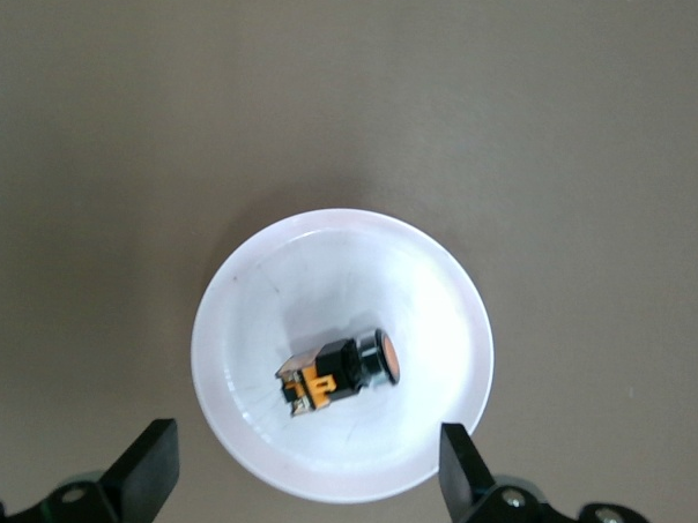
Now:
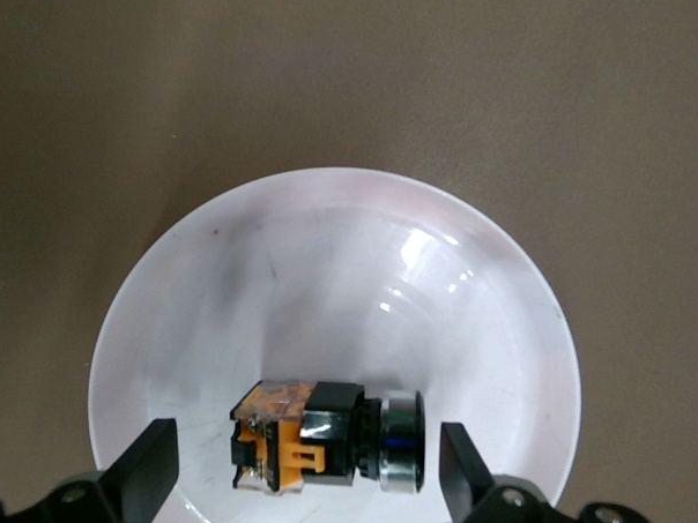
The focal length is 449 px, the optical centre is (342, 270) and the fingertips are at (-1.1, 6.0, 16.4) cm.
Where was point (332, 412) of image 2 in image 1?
[330, 356]
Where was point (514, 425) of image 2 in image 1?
[450, 331]
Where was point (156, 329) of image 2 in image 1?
[222, 346]
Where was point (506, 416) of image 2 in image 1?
[443, 326]
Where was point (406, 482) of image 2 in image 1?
[383, 380]
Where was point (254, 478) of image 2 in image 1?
[302, 407]
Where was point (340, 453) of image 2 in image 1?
[341, 375]
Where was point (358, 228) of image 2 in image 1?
[317, 246]
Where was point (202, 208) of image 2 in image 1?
[222, 267]
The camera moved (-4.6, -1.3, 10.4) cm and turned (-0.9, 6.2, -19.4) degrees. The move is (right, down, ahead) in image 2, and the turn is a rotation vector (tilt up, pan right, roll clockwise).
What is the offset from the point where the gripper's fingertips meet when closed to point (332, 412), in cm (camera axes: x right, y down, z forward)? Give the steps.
In image 1: (330, 356)
Lens distortion: small
Corrected for the turn = (330, 356) rotated by (0.9, -6.2, 19.4) degrees = (255, 333)
Disparity in y = 333 - 412 = -79 px
Pixels from centre = 333 - 270 = 63 px
Depth = (focal length · move down - pixels from centre · move ahead) / disparity = (449 · (-1.3) - 63 · 10.4) / (-79) = (-583.7 - 655.2) / (-79) = -1238.9 / (-79) = 15.7 cm
Right of the camera = (x - centre x) · depth / focal length = (332 - 342) · 15.7 / 449 = -0.3 cm
Down from the camera = (y - centre y) · depth / focal length = (412 - 270) · 15.7 / 449 = 5.0 cm
Offset = (right, down, depth) - fingertips = (-0.3, 5.0, 15.7) - (-1.1, 6.0, 16.4) = (0.8, -1.0, -0.7) cm
Between the fingers? maybe
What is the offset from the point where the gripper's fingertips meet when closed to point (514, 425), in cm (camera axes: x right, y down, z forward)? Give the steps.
In image 1: (450, 331)
Lens distortion: small
Corrected for the turn = (450, 331) rotated by (0.9, -6.2, 19.4) degrees = (376, 347)
Disparity in x = 376 - 514 = -138 px
Pixels from centre = 376 - 342 = 34 px
Depth = (focal length · move right - pixels from centre · move ahead) / disparity = (449 · (-4.6) - 34 · 10.4) / (-138) = (-2065.4 - 353.6) / (-138) = -2419 / (-138) = 17.5 cm
Right of the camera = (x - centre x) · depth / focal length = (514 - 342) · 17.5 / 449 = 6.7 cm
Down from the camera = (y - centre y) · depth / focal length = (425 - 270) · 17.5 / 449 = 6.0 cm
Offset = (right, down, depth) - fingertips = (6.7, 6.0, 17.5) - (-1.1, 6.0, 16.4) = (7.8, 0.0, 1.1) cm
Between the fingers? no
